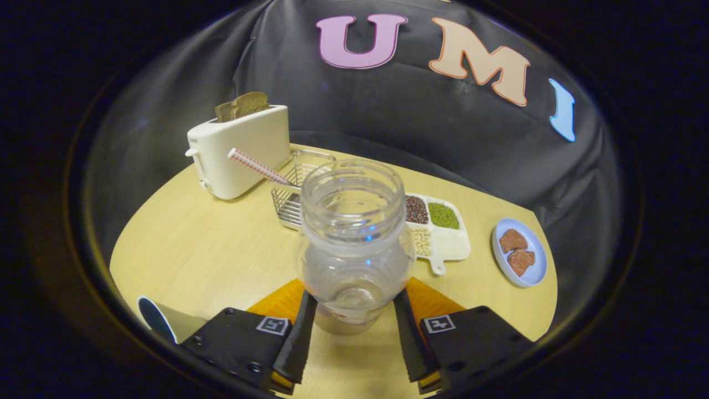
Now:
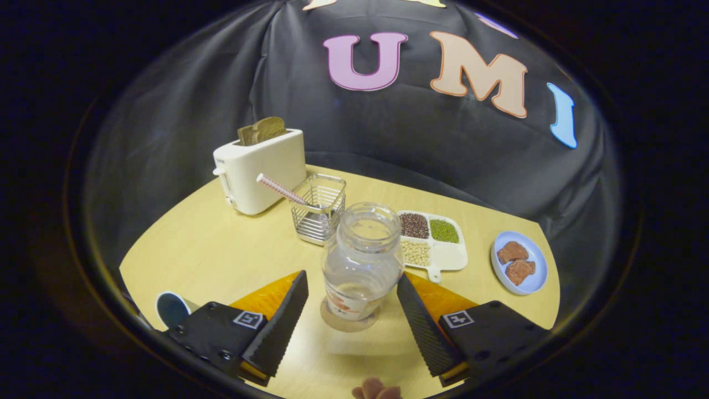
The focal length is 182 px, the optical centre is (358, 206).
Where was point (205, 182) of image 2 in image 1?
[183, 167]
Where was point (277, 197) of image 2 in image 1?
[256, 178]
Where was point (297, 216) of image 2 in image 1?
[278, 199]
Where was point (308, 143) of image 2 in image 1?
[293, 121]
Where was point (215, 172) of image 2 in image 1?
[188, 153]
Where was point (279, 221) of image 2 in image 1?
[259, 205]
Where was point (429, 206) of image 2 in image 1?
[425, 188]
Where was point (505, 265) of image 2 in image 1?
[507, 254]
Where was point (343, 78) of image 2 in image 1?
[334, 57]
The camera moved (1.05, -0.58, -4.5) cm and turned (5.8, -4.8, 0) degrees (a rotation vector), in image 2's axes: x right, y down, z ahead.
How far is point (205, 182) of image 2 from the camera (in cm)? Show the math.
Match in image 1: (183, 167)
Lens distortion: too large to triangulate
Depth ≈ 69.3 cm
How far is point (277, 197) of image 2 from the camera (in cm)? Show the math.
Match in image 1: (256, 178)
Lens distortion: too large to triangulate
Depth ≈ 41.5 cm
